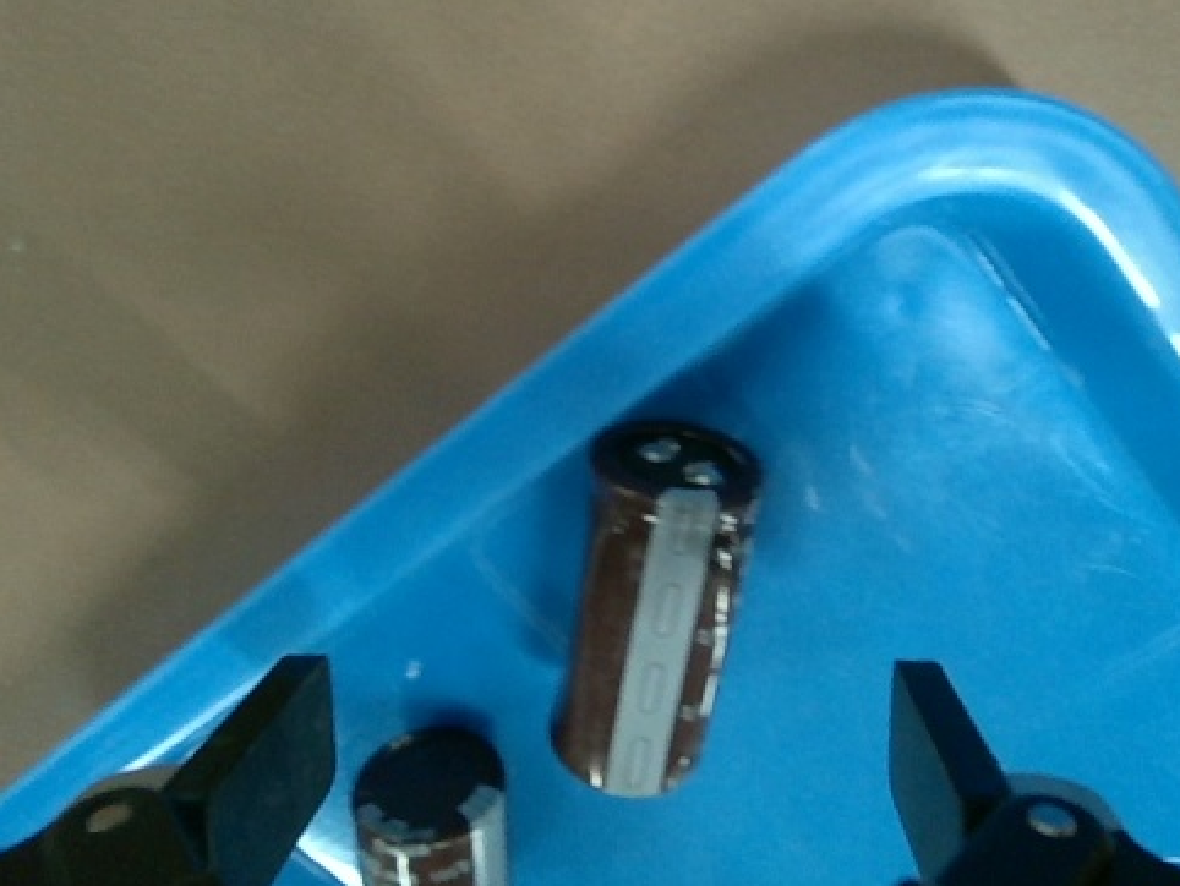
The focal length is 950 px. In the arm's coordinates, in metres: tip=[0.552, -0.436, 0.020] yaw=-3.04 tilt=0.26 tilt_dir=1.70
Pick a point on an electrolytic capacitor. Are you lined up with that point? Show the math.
Electrolytic capacitor: pixel (676, 483)
Where the gripper would land: (611, 711)
Gap right in the image ≈ 0.011 m
Gap up in the image ≈ 0.042 m
Image right, in the arm's axes = (cos(yaw), sin(yaw)) = (cos(-3.04), sin(-3.04)) = (-0.995, -0.101)
Image up, in the arm's axes = (-sin(yaw), cos(yaw)) = (0.101, -0.995)
Move = gap right × image right + gap up × image up = 0.011 × (-0.995, -0.101) + 0.042 × (0.101, -0.995) = (-0.007, -0.043) m
Target = tip + move = (0.552, -0.436) + (-0.007, -0.043) = (0.545, -0.479) m
Length of the move = √((-0.007)² + (-0.043)²) = 0.044 m
Lined up (within 0.02 m)? 0.044 ≥ 0.02, so no
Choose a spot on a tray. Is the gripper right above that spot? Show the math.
Tray: pixel (1058, 478)
Where the gripper would land: (611, 711)
Gap right in the image ≈ 0.083 m
Gap up in the image ≈ 0.031 m
Image right, in the arm's axes = (cos(yaw), sin(yaw)) = (cos(-3.04), sin(-3.04)) = (-0.995, -0.101)
Image up, in the arm's axes = (-sin(yaw), cos(yaw)) = (0.101, -0.995)
Move = gap right × image right + gap up × image up = 0.083 × (-0.995, -0.101) + 0.031 × (0.101, -0.995) = (-0.079, -0.039) m
Target = tip + move = (0.552, -0.436) + (-0.079, -0.039) = (0.473, -0.475) m
Length of the move = √((-0.079)² + (-0.039)²) = 0.088 m
Lined up (within 0.02 m)? 0.088 ≥ 0.02, so no
